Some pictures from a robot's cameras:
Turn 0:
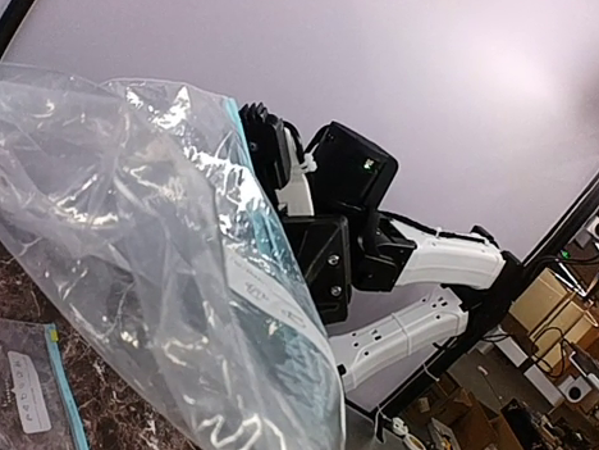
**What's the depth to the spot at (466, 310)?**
22.0 in

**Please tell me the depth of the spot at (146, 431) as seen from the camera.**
17.0 in

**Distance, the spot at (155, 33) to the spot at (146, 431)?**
23.1 in

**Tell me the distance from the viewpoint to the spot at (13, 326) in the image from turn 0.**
15.7 in

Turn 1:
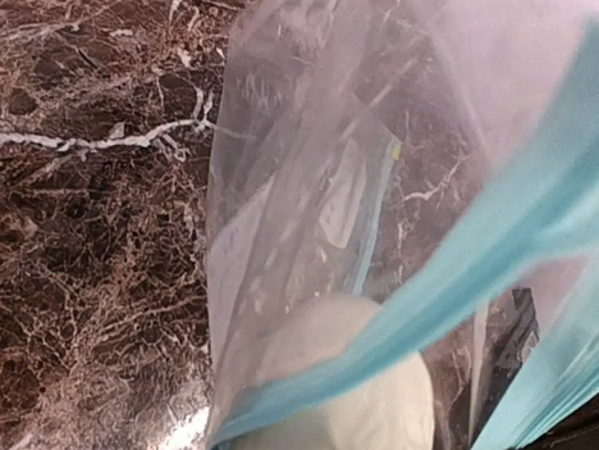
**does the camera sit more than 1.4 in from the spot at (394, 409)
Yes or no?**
yes

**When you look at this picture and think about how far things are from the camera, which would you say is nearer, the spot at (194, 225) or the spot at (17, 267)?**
the spot at (17, 267)

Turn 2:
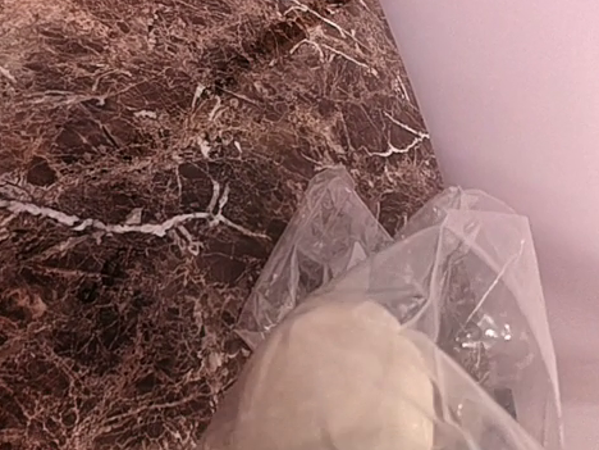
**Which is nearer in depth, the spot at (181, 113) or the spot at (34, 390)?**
the spot at (34, 390)

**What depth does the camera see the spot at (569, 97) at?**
20.4 in

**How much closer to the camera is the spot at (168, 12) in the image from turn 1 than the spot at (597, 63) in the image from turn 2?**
8.4 in

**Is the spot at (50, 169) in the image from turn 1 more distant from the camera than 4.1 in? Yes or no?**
yes

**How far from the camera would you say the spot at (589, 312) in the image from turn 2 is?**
20.6 in

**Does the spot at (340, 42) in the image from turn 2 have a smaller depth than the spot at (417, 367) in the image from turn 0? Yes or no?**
yes

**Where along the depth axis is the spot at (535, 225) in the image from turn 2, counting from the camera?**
22.5 in

